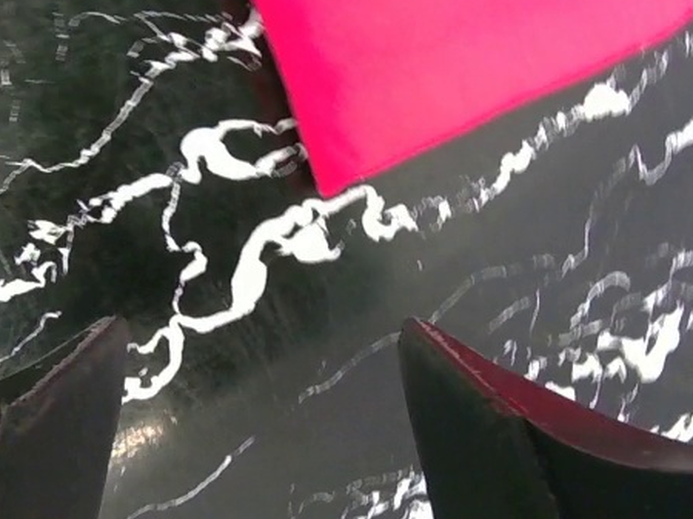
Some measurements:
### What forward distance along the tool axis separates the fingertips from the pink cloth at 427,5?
Roughly 11.0 centimetres

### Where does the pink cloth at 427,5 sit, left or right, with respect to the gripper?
Right

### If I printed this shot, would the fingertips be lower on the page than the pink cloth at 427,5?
Yes

